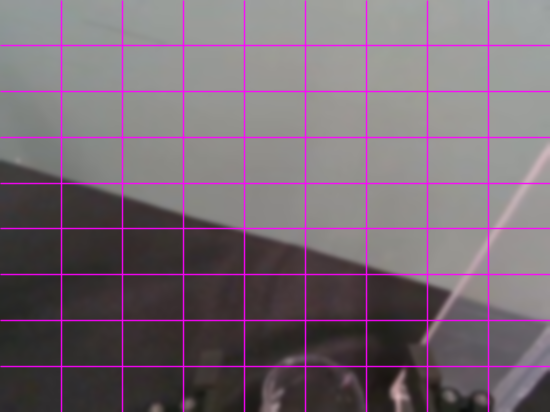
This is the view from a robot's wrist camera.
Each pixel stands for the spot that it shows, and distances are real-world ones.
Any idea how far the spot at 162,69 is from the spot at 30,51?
around 197 mm
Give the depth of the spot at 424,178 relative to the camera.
around 644 mm
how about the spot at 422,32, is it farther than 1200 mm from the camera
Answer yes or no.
no
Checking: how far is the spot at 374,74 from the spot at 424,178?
around 172 mm
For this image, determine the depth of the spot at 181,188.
around 752 mm
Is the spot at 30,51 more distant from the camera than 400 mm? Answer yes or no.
yes
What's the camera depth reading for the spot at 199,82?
around 633 mm
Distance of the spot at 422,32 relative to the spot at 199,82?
around 301 mm
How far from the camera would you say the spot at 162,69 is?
around 634 mm
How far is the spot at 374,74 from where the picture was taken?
around 573 mm
